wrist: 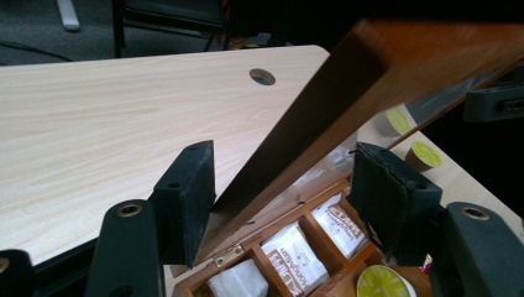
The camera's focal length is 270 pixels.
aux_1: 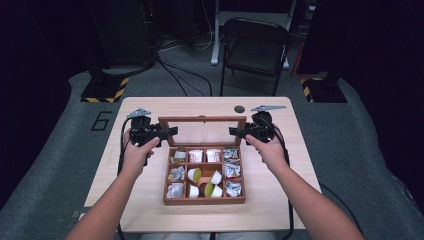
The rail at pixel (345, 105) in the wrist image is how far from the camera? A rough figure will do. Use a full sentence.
The camera sees the rail at pixel (345, 105) in the wrist image at a depth of 5 cm.
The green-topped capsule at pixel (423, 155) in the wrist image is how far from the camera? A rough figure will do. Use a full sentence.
The green-topped capsule at pixel (423, 155) in the wrist image sits 42 cm from the camera.
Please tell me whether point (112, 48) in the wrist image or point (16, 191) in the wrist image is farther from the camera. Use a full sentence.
Of point (112, 48) in the wrist image and point (16, 191) in the wrist image, the camera is farther from point (112, 48) in the wrist image.
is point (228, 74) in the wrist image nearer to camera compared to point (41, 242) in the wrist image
nope
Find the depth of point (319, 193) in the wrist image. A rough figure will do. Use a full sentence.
Looking through the camera, point (319, 193) in the wrist image is about 28 cm away.
